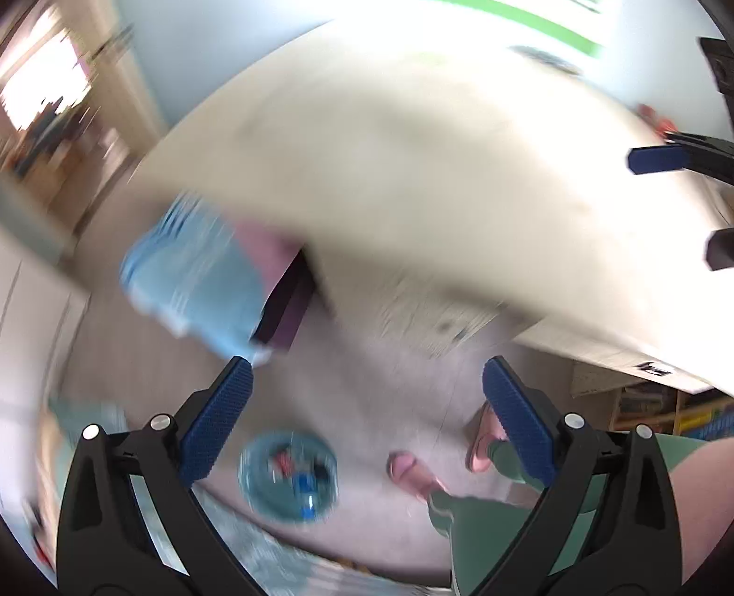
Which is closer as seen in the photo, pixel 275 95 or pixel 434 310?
pixel 275 95

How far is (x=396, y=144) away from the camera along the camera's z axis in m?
0.268

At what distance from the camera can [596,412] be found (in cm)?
80.5

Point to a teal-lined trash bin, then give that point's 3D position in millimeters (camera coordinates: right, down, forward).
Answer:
[289,477], at (-214, 496, 665)

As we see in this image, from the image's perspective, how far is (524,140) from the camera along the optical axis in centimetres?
28.1

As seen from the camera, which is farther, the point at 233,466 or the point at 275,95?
the point at 233,466

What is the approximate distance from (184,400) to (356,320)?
73.4cm

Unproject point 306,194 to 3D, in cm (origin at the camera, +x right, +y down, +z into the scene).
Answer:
(-5.5, -9.2, 24.3)

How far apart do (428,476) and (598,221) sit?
2.680 ft

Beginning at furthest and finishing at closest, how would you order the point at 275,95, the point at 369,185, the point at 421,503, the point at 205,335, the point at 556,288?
1. the point at 421,503
2. the point at 205,335
3. the point at 275,95
4. the point at 369,185
5. the point at 556,288

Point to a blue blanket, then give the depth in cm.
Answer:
(193,272), 57.1 cm

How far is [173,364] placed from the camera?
921 mm

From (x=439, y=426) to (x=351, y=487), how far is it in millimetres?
345

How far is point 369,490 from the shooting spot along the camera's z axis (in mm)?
768

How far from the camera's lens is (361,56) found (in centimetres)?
37.2

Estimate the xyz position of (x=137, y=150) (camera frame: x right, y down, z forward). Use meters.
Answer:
(-1.531, -0.954, 1.269)

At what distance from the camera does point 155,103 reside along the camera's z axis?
0.933 m

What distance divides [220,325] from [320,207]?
1.408 feet

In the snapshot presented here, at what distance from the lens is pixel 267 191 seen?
9.70 inches
